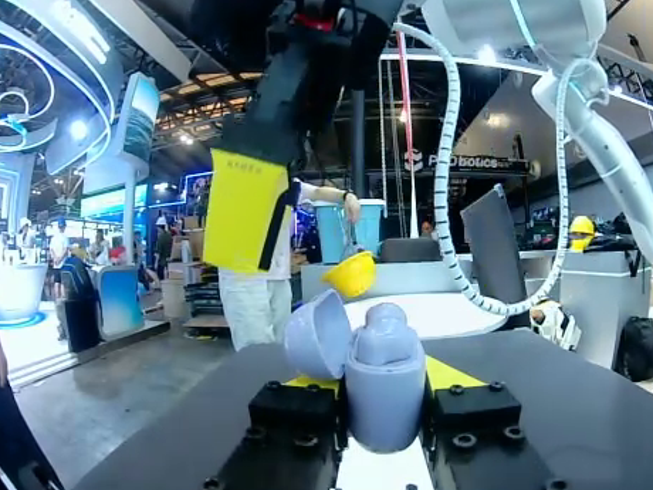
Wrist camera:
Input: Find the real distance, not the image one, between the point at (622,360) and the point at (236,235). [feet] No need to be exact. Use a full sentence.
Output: Going straight from the point at (622,360) to the point at (236,235) covers 7 ft.
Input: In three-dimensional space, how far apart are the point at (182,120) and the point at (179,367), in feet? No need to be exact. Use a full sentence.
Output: The vector from the point at (182,120) to the point at (179,367) has a length of 17 ft.
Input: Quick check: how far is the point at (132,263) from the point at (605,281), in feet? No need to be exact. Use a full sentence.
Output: The segment joining the point at (132,263) and the point at (605,281) has a length of 14 ft.
